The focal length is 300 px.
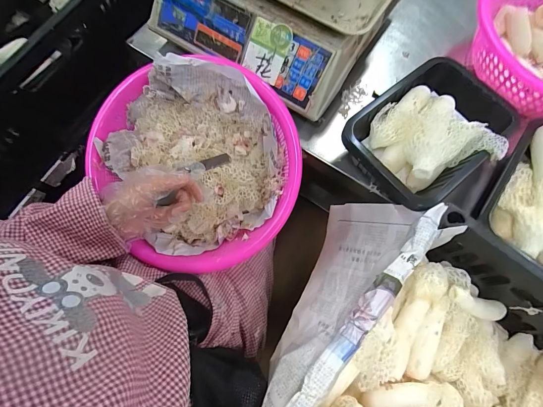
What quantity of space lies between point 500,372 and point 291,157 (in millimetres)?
402

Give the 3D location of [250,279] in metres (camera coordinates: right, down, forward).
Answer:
(-0.031, 0.115, 0.457)

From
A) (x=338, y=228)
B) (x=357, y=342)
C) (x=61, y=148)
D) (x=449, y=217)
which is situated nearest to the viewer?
(x=357, y=342)

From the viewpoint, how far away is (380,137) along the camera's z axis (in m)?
0.420

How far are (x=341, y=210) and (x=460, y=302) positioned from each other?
0.201 meters

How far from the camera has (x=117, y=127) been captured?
428mm

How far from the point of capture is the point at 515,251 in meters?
0.361

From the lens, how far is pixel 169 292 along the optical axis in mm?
337

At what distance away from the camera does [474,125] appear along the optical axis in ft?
1.318

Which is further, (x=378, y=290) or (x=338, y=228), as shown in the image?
(x=338, y=228)

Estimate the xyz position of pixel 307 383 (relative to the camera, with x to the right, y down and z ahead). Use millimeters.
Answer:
(37, 182, 304)

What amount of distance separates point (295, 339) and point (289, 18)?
0.452 meters

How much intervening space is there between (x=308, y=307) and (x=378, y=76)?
40.5 centimetres

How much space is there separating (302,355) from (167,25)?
52.5cm

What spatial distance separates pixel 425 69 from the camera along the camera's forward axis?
439 mm

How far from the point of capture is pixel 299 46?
0.418 meters

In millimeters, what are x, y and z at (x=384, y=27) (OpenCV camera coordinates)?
(201, -314, 538)

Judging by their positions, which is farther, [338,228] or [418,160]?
[338,228]

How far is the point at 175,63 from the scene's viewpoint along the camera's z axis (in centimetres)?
39.7

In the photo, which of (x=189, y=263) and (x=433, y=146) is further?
(x=189, y=263)

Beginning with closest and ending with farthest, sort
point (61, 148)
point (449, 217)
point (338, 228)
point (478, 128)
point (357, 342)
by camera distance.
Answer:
point (357, 342) < point (449, 217) < point (478, 128) < point (338, 228) < point (61, 148)

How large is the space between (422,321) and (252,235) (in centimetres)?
25.5

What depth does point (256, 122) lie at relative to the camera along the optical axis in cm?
44.4
